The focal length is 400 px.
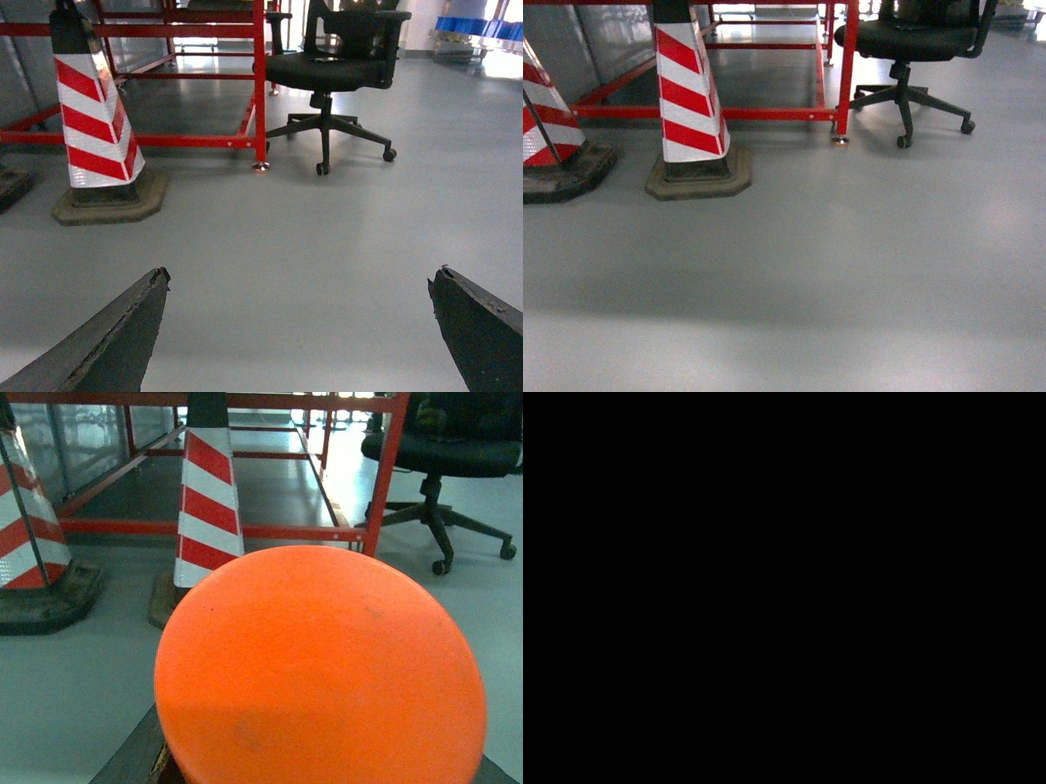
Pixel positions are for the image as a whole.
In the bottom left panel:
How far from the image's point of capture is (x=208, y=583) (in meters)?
0.07

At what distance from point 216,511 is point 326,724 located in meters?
1.01

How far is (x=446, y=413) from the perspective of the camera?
5.378 feet

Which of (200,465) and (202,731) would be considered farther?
(200,465)

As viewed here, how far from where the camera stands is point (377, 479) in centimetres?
132.4

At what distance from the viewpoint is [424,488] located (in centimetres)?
154.5

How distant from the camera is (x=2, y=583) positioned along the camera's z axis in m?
1.04

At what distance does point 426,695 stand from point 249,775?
0.03 m

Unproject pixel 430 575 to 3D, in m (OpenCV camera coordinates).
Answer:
(0.615, -0.046, 1.449)

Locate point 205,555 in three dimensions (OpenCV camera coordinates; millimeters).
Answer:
(-157, -88, 1079)

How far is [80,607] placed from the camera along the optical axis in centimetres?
108.8

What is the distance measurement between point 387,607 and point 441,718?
0.063 feet

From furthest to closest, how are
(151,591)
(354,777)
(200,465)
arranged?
(151,591) → (200,465) → (354,777)

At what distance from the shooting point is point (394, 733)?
0.197 ft

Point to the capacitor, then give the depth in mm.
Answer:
(321, 681), 61 mm

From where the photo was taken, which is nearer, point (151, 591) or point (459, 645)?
point (459, 645)

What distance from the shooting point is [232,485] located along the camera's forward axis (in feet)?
3.40
